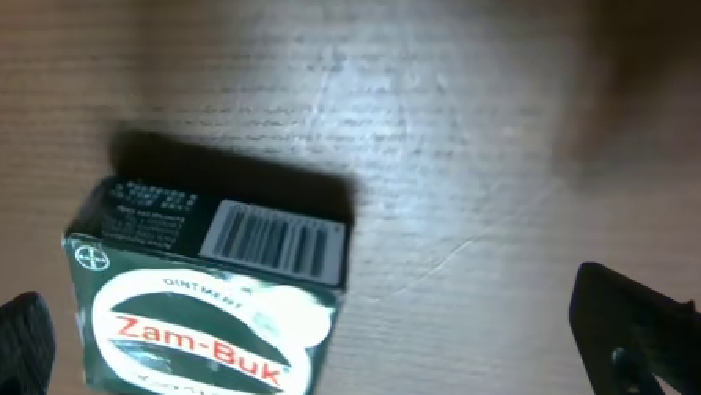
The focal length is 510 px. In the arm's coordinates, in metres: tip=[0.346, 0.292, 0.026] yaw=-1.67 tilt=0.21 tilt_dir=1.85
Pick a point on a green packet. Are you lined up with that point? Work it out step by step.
Green packet: at (208, 273)
Spot straight below the gripper: (311, 259)
Gap right in the picture ≈ -0.022 m
Gap up in the picture ≈ -0.002 m
Picture right, in the arm's axes = (cos(yaw), sin(yaw)) = (cos(-1.67), sin(-1.67)) = (-0.099, -0.995)
Picture up, in the arm's axes = (-sin(yaw), cos(yaw)) = (0.995, -0.099)
Move = gap right * picture right + gap up * picture up = -0.022 * (-0.099, -0.995) + (-0.002) * (0.995, -0.099) = (0.000, 0.022) m
Goal = tip + move = (0.346, 0.292) + (0.000, 0.022) = (0.346, 0.314) m
Distance to move = sqrt(0.000^2 + 0.022^2) = 0.022 m
Lined up (within 0.02 m)? 0.022 >= 0.02, so no
